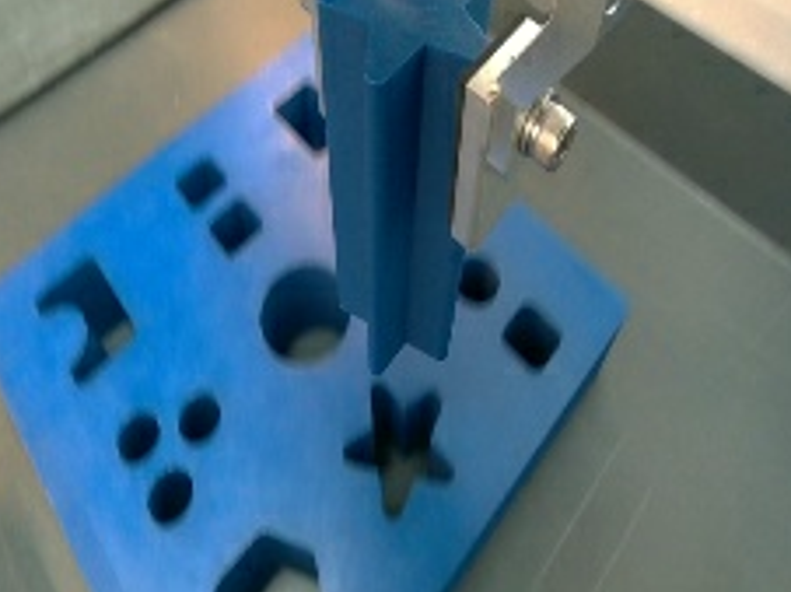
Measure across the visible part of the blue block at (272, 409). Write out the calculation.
True size ≈ 23.5 cm
Edge pixels: (53, 238), (467, 561)
Apparent size = √((467 - 53)² + (561 - 238)²) = 525 px
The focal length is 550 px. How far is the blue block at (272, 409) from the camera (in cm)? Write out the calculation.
Depth = focal length · true size / apparent size = 550 · 23.5 / 525 = 24.6 cm
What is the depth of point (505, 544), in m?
0.26
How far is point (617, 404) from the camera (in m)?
0.29
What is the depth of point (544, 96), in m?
0.11
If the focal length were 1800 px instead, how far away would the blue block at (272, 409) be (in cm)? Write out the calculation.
Depth = focal length · true size / apparent size = 1800 · 23.5 / 525 = 80.6 cm
